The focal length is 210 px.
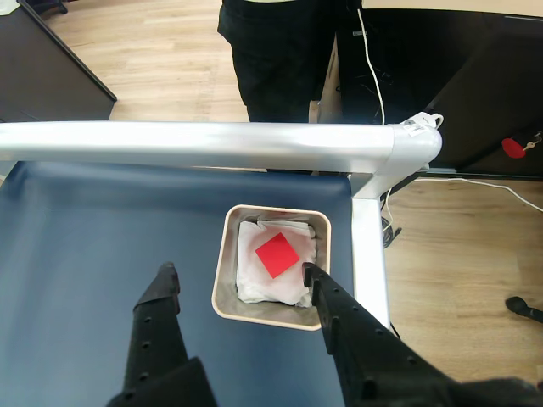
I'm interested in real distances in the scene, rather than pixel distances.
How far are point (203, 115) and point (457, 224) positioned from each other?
4.641 ft

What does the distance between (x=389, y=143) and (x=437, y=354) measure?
1.072 meters

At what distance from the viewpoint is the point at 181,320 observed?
0.211 m

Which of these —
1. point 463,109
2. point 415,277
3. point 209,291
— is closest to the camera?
point 209,291

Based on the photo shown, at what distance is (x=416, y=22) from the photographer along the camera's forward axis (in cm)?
46.8

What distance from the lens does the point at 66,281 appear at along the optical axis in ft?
0.759

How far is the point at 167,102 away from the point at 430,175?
1.516 metres

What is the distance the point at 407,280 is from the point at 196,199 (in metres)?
0.980

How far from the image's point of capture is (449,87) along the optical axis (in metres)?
0.563

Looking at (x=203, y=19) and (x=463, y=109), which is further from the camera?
(x=203, y=19)

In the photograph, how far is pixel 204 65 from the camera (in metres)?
1.371

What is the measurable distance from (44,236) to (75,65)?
1315 mm

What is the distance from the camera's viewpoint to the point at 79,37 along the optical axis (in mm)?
1569

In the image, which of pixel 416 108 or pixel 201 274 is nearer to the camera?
pixel 201 274

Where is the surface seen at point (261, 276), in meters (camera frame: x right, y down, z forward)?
(-0.003, 0.067, 0.189)

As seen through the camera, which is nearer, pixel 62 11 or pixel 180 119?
pixel 180 119

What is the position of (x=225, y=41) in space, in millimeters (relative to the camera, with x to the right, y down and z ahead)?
(-274, -1100, 1416)

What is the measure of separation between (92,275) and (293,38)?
52.4 cm

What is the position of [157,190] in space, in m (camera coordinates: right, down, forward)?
(-0.131, -0.016, 0.252)

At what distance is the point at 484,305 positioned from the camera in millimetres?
827

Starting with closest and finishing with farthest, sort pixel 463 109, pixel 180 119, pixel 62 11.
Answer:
pixel 463 109 → pixel 180 119 → pixel 62 11

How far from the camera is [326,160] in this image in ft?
0.523

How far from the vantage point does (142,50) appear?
146.2 cm
